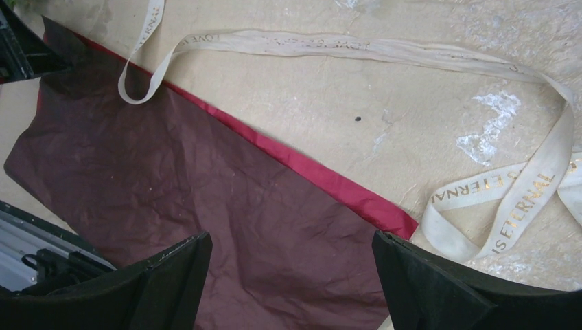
sideways move to the cream ribbon at pixel (522,183):
0.18 m to the right
TCP approach offset of the cream ribbon at pixel (522,183):
0.08 m
